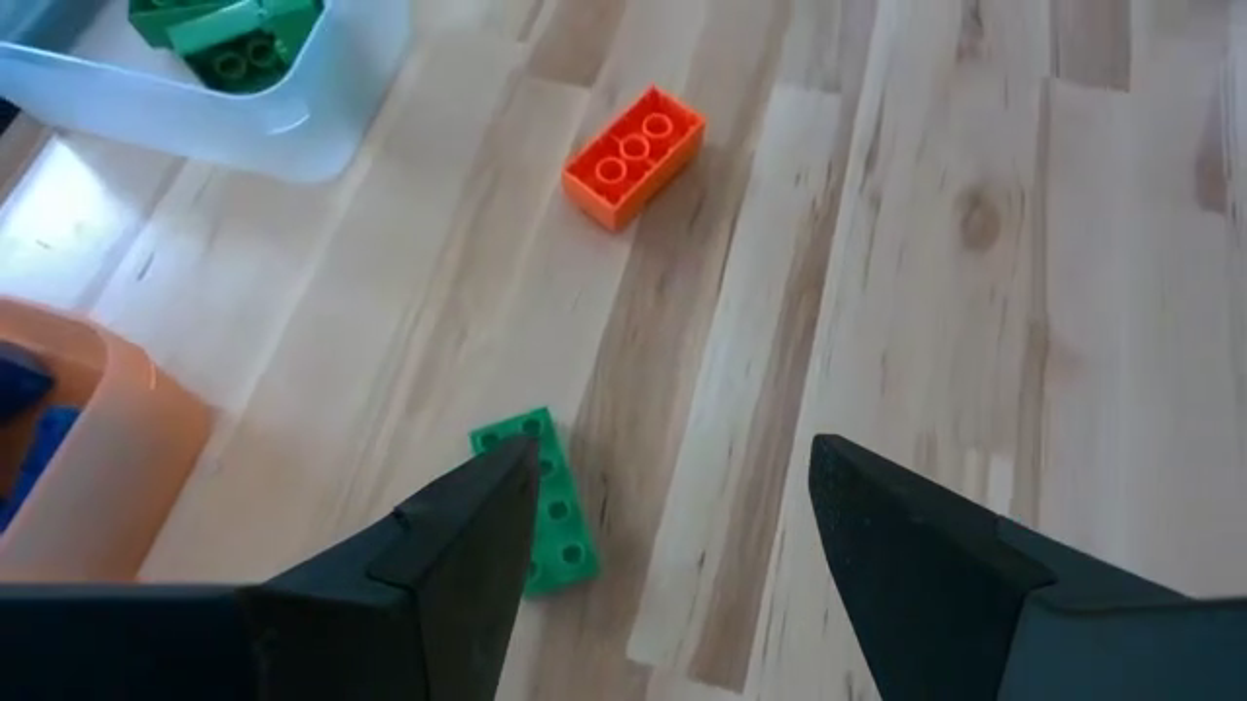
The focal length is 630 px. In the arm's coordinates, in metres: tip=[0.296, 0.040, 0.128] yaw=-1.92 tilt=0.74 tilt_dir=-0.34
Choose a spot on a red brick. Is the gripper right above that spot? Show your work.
Red brick: pixel (634, 160)
Where the gripper would land: (660, 549)
Error right in the picture ≈ -0.009 m
Error up in the picture ≈ 0.162 m
Picture right, in the arm's axes = (cos(yaw), sin(yaw)) = (cos(-1.92), sin(-1.92)) = (-0.342, -0.940)
Picture up, in the arm's axes = (-sin(yaw), cos(yaw)) = (0.940, -0.342)
Move = error right × picture right + error up × picture up = -0.009 × (-0.342, -0.940) + 0.162 × (0.940, -0.342) = (0.155, -0.047) m
New position = tip + move = (0.296, 0.040) + (0.155, -0.047) = (0.451, -0.007) m
Length of the move = √(0.155² + (-0.047)²) = 0.162 m
Lined up (within 0.02 m)? 0.162 ≥ 0.02, so no
